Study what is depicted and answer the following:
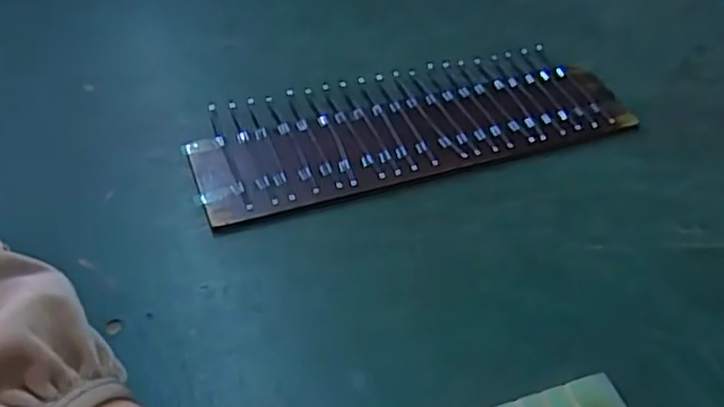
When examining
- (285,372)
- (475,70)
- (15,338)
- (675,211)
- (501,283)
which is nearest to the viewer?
(15,338)

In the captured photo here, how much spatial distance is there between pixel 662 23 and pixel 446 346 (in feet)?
1.084

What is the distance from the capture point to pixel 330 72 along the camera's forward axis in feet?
1.393

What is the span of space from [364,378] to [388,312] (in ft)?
0.122

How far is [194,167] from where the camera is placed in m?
0.372

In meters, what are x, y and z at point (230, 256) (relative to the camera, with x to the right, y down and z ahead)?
(-0.065, 0.026, 0.338)

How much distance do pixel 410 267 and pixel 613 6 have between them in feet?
0.982

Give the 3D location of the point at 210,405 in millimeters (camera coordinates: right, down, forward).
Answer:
(-63, 84, 285)

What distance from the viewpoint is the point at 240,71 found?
43.4 centimetres

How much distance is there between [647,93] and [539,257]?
0.544 ft

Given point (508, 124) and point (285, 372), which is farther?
point (508, 124)

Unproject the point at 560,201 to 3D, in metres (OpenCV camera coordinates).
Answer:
(0.109, -0.001, 0.377)

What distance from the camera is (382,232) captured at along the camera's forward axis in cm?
35.7

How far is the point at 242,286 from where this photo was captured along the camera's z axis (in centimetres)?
32.8

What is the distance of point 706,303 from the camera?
1.100 feet

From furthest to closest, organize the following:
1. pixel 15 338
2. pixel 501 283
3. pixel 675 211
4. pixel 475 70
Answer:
pixel 475 70
pixel 675 211
pixel 501 283
pixel 15 338

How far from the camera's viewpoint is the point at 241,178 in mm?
367

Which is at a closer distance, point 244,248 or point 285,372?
point 285,372

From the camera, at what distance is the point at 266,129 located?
0.393 metres

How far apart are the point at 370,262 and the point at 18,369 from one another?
173mm

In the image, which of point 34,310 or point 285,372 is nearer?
point 34,310

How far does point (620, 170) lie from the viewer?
397 millimetres

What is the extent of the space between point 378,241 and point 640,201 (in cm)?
15.1
